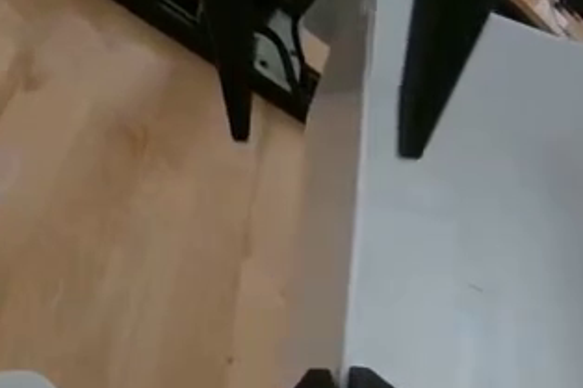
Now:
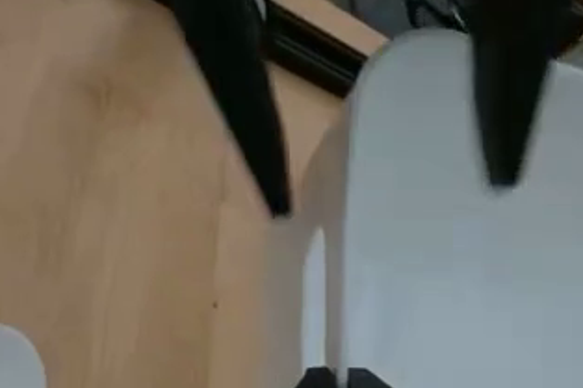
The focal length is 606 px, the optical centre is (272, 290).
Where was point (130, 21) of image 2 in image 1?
[172, 72]
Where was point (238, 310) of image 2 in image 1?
[253, 368]
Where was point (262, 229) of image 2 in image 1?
[281, 286]
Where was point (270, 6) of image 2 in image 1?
[303, 69]
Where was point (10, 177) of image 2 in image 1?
[44, 216]
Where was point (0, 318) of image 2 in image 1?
[22, 358]
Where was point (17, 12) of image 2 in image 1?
[65, 55]
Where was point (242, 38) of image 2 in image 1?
moved
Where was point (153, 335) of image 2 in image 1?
[168, 386]
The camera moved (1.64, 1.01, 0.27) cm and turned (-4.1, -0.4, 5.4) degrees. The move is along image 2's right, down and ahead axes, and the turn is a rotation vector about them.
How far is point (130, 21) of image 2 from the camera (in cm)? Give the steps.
In image 1: (172, 72)
Lens distortion: small
Corrected for the turn = (172, 72) rotated by (4.1, 0.4, -5.4) degrees = (151, 33)
Parallax in x = 151 - 130 = 21 px
Pixels from centre = 151 - 272 = -121 px
Depth = (focal length * move right - pixels from centre * move ahead) / parallax = (606 * 1.64 - (-121) * 0.27) / 21 = (993.84 - (-32.67)) / 21 = 1026.51 / 21 = 48.9 cm
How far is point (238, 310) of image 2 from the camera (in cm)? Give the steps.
In image 1: (253, 368)
Lens distortion: small
Corrected for the turn = (253, 368) rotated by (4.1, 0.4, -5.4) degrees = (263, 326)
Parallax in x = 263 - 238 = 25 px
Pixels from centre = 263 - 272 = -9 px
Depth = (focal length * move right - pixels from centre * move ahead) / parallax = (606 * 1.64 - (-9) * 0.27) / 25 = (993.84 - (-2.43)) / 25 = 996.27 / 25 = 39.9 cm
